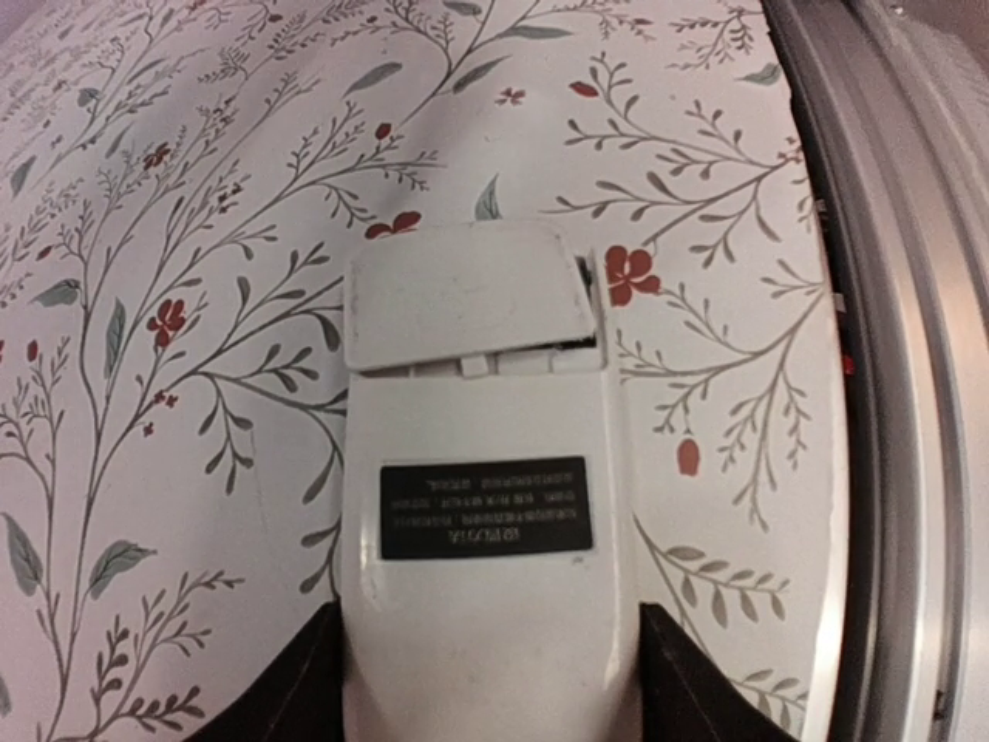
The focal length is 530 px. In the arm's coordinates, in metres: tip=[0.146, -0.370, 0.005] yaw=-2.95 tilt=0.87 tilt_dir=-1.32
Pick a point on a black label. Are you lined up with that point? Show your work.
Black label: at (496, 509)
Spot straight below the gripper: (492, 630)
Error right in the image: about 0.002 m
Error up in the image: about 0.022 m
Image right, in the arm's axes = (cos(yaw), sin(yaw)) = (cos(-2.95), sin(-2.95)) = (-0.982, -0.190)
Image up, in the arm's axes = (-sin(yaw), cos(yaw)) = (0.190, -0.982)
Move = error right * image right + error up * image up = 0.002 * (-0.982, -0.190) + 0.022 * (0.190, -0.982) = (0.002, -0.022) m
Target = tip + move = (0.146, -0.370) + (0.002, -0.022) = (0.148, -0.392) m
Distance to move = sqrt(0.002^2 + (-0.022)^2) = 0.022 m
Lined up (within 0.02 m)? 0.022 >= 0.02, so no
